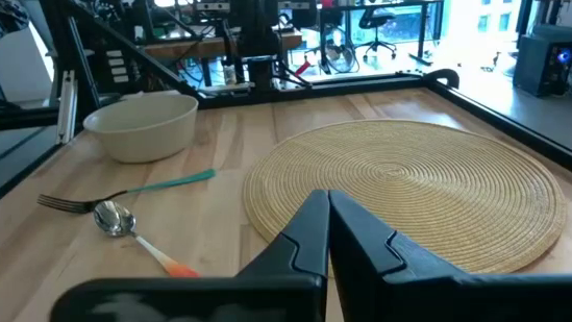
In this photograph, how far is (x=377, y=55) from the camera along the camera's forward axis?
192.06 inches

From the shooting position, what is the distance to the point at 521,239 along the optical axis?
30.4cm

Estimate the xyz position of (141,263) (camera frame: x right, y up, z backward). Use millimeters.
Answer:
(-138, -97, -332)

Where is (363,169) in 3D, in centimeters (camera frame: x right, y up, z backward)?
(10.3, -1.1, -44.5)

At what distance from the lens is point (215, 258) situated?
0.328 meters

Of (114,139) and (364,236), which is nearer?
(364,236)

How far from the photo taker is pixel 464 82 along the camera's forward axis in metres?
3.714

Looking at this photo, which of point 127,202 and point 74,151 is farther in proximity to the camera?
point 74,151

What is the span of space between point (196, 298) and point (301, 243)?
1.49 inches

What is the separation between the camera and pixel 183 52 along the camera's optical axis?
1639mm

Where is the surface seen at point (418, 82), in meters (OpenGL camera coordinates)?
(0.301, 0.178, -0.747)

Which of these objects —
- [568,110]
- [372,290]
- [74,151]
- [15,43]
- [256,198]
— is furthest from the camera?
[15,43]

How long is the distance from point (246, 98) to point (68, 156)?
342 millimetres

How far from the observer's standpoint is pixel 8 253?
1.188ft

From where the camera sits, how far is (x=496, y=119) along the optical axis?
0.533 meters

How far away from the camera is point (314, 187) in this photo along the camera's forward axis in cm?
41.9

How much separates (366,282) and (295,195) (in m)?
0.338

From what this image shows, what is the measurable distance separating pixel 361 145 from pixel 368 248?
0.454 metres

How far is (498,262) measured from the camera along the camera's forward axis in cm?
28.3

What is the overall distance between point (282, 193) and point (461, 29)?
502.6cm

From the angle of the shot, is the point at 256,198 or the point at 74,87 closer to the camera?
the point at 256,198

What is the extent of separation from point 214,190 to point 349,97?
40.9 cm

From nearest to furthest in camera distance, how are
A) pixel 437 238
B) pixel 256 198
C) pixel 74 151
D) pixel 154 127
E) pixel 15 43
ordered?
pixel 437 238
pixel 256 198
pixel 154 127
pixel 74 151
pixel 15 43
